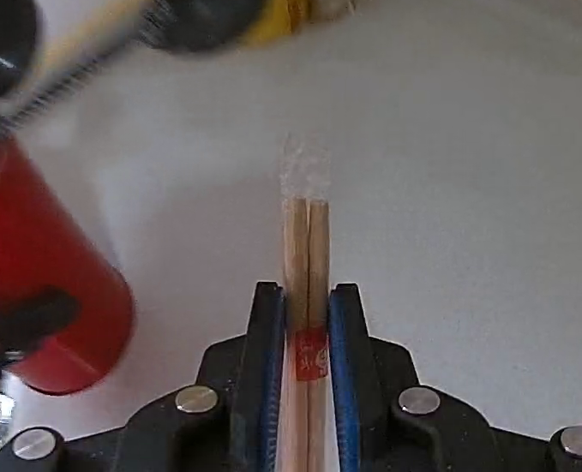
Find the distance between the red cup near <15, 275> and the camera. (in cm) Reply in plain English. The camera is separated from the red cup near <15, 275> by 19 cm.
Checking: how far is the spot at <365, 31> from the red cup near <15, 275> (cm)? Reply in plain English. The distance separating the spot at <365, 31> and the red cup near <15, 275> is roughly 33 cm.
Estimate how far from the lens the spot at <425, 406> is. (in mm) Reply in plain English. From where the picture was taken, the spot at <425, 406> is about 74 mm away.
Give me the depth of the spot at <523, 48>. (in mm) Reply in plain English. The range from the camera to the spot at <523, 48> is 372 mm.
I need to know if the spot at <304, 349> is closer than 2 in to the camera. No.
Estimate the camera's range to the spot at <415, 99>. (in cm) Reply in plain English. The camera is separated from the spot at <415, 99> by 36 cm.
